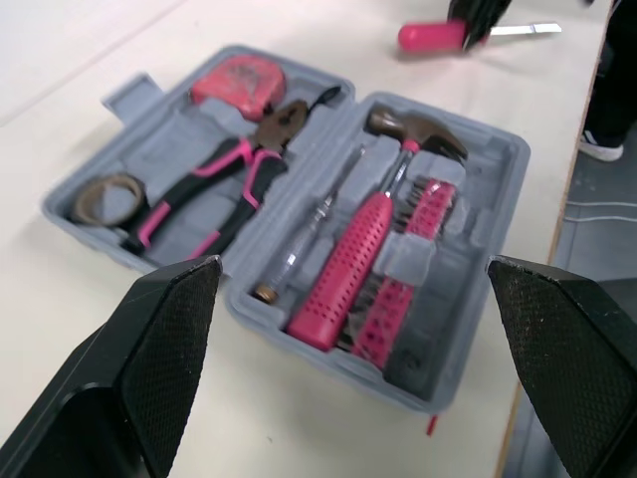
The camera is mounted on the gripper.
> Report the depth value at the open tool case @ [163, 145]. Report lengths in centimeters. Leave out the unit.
27
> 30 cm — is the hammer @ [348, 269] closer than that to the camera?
yes
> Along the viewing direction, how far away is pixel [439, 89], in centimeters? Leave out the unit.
33
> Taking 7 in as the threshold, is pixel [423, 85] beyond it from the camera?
yes
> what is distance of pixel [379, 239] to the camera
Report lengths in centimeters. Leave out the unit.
23
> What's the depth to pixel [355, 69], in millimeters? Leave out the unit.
341
